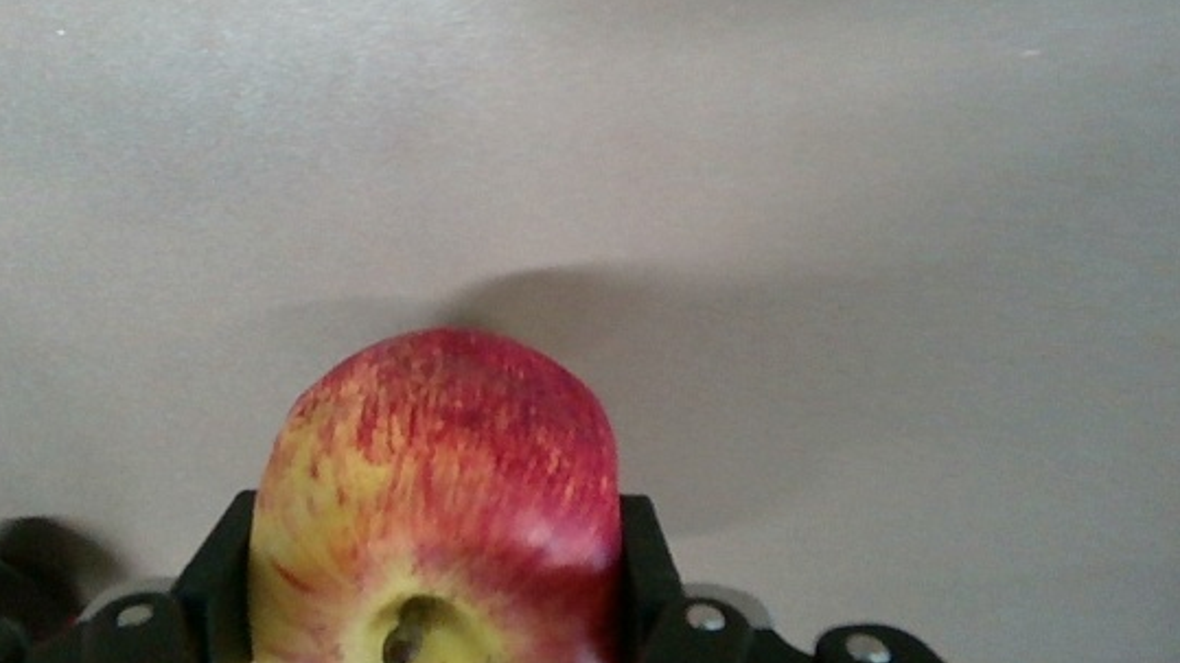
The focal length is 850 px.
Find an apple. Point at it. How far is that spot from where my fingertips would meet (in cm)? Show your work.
Where the fingertips would meet: at (441, 561), depth ≈ 16.4 cm
Apple: at (436, 528), depth ≈ 12.6 cm
Forward = object depth − fingertip depth = 12.6 − 16.4 = -3.8 cm
Right of the fingertips ≈ 0.2 cm
Down from the fingertips ≈ -2.0 cm
Straight-line distance = √(forward² + right² + down²) = √((-3.8)² + 0.2² + (-2.0)²) = 4.3 cm
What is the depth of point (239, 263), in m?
0.20
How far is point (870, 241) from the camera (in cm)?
18.1
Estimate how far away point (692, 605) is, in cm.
11.8
